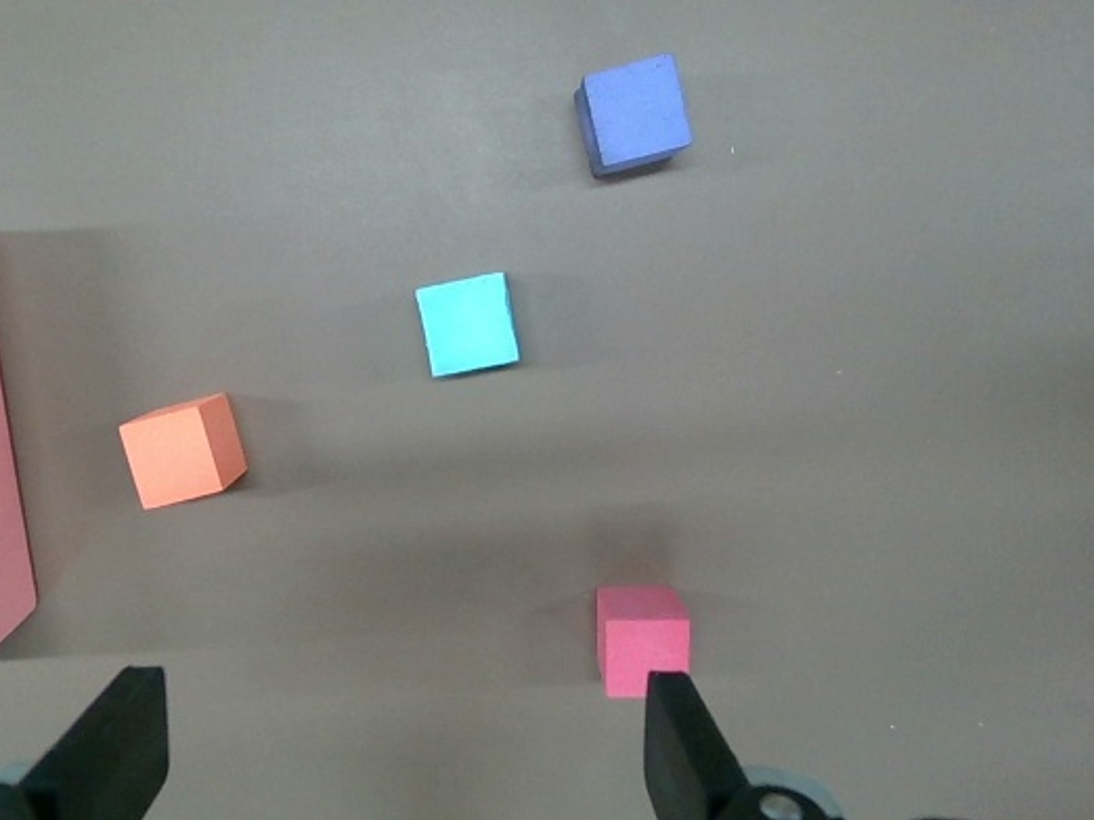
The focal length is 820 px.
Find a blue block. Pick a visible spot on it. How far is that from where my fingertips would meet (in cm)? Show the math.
Where the fingertips would meet: pixel (410, 689), depth ~ 16.4 cm
Blue block: pixel (629, 105), depth ~ 51.4 cm
Forward = object depth - fingertip depth = 51.4 - 16.4 = 35.0 cm
Right of the fingertips ~ 11.7 cm
Down from the fingertips ~ -23.7 cm
Total distance = sqrt(forward**2 + right**2 + down**2) = sqrt(35.0**2 + 11.7**2 + (-23.7)**2) = 43.9 cm
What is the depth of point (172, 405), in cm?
61.6
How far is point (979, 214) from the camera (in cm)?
57.0
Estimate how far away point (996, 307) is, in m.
0.579
